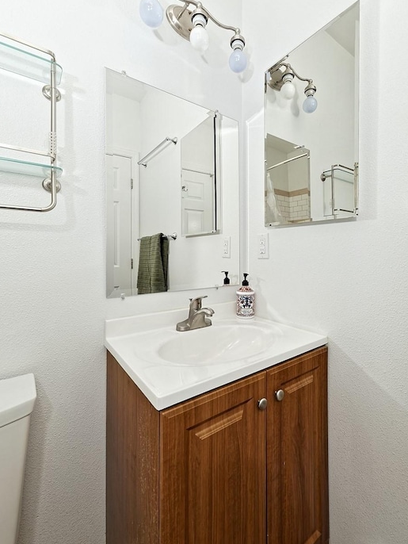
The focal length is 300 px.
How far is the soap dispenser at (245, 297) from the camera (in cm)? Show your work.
Endpoints: (245, 273), (245, 317)
True size ≈ 20.4 cm
Size in the image = 317 - 273 = 44 px
Depth = focal length × true size / size in the image = 300 × 20.4 / 44 = 139.1 cm
